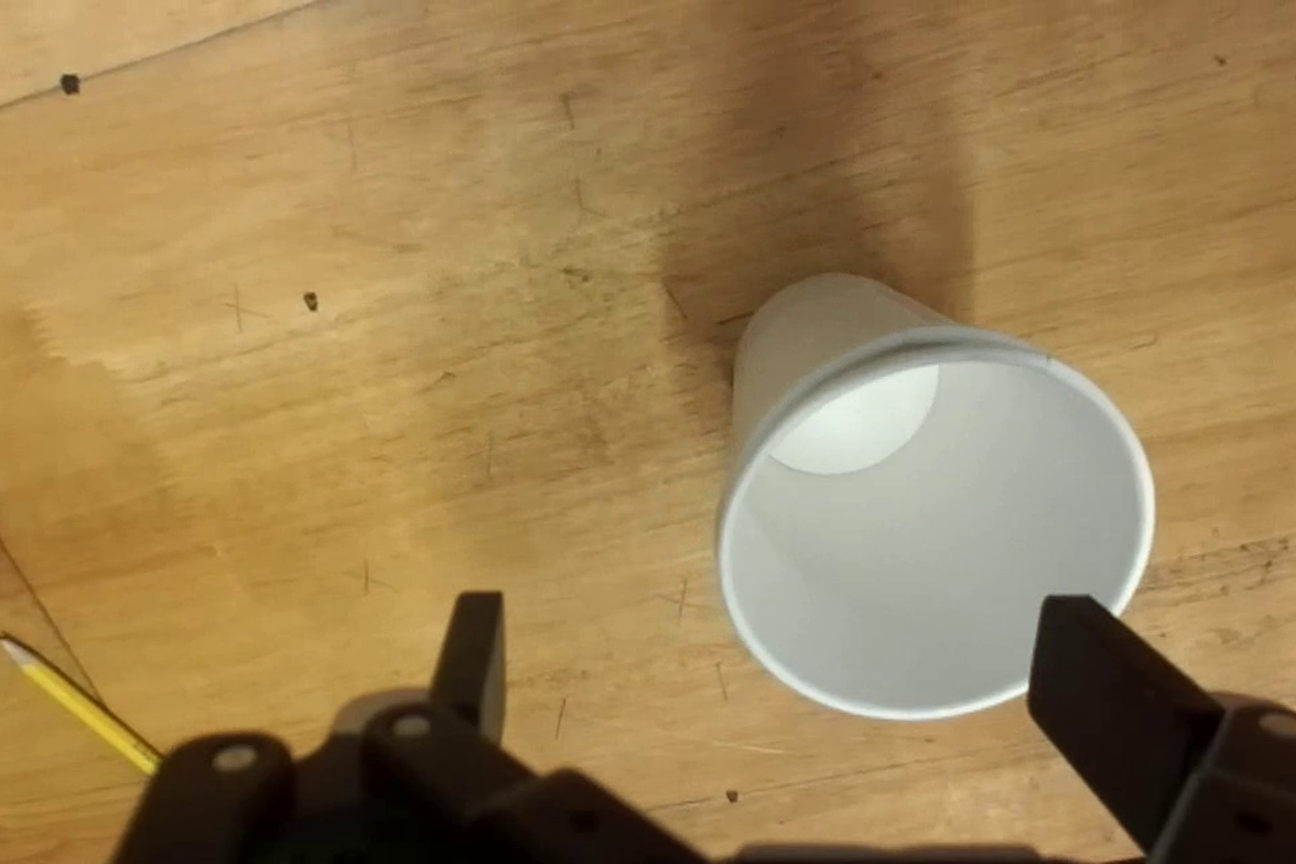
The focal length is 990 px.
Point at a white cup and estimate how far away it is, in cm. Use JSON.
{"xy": [938, 488], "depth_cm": 28.0}
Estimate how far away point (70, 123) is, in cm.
28.7
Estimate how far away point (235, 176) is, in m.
0.29
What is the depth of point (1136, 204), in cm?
28.5
